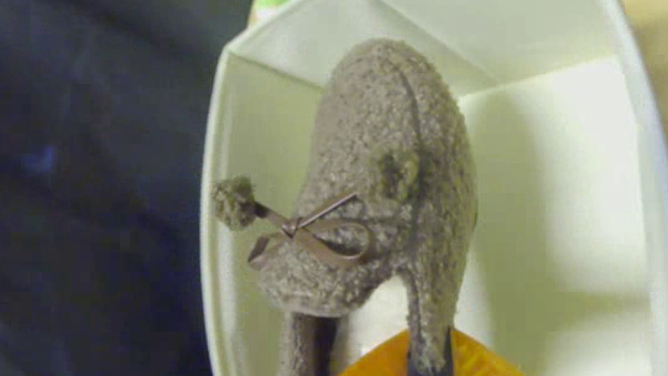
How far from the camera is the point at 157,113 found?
26.99 inches

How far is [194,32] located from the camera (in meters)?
0.752

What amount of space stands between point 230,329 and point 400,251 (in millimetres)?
121

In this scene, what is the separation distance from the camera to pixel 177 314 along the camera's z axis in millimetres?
631

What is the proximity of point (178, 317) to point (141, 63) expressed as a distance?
51.0 centimetres

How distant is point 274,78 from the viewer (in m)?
0.247

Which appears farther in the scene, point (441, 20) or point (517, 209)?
point (517, 209)

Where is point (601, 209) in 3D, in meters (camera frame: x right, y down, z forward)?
(0.158, 0.016, 0.204)

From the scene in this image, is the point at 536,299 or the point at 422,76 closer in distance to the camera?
the point at 422,76

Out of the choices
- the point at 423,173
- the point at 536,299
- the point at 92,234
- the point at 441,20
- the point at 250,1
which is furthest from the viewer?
the point at 250,1

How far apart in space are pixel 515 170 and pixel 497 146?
23 millimetres

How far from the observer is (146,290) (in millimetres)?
602

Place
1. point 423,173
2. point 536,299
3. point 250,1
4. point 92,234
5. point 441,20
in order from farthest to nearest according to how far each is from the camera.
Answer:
point 250,1 > point 92,234 > point 536,299 > point 441,20 > point 423,173

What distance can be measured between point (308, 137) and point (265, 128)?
3.1cm

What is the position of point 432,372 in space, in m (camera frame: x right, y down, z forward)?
(0.026, 0.063, 0.107)

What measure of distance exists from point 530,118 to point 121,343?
65.0cm

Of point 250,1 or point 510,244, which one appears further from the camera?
point 250,1

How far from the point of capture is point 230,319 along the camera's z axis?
196 millimetres

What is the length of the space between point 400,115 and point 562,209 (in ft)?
0.505

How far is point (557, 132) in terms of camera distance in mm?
228

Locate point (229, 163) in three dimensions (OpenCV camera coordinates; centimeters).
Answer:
(-5.8, -1.4, 21.7)

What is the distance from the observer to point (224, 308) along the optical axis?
0.196 metres

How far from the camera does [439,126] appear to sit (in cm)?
13.1
